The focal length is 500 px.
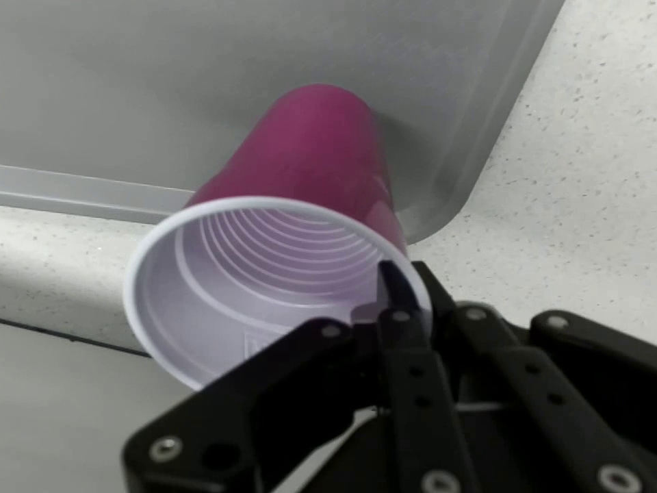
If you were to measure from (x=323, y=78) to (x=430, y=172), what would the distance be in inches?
3.77

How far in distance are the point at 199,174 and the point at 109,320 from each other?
16.9cm

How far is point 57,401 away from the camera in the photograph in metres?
0.378

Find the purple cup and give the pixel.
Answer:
(318, 150)

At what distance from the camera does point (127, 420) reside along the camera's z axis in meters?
0.391

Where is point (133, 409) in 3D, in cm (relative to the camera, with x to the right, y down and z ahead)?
(-15.7, 13.1, 39.9)

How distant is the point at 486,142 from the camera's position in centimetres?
29.7

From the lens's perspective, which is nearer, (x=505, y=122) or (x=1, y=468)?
(x=505, y=122)

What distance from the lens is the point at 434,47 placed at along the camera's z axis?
274mm

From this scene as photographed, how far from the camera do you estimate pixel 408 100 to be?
29.3cm

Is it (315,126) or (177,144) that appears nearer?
(315,126)

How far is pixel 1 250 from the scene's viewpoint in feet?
1.151

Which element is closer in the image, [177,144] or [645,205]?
[177,144]

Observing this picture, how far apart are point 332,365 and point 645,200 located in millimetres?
334

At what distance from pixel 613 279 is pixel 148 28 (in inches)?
15.08

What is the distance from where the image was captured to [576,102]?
30.4cm

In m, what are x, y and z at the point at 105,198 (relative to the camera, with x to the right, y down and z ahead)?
(-0.143, -0.030, 0.316)

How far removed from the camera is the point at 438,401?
8.6cm
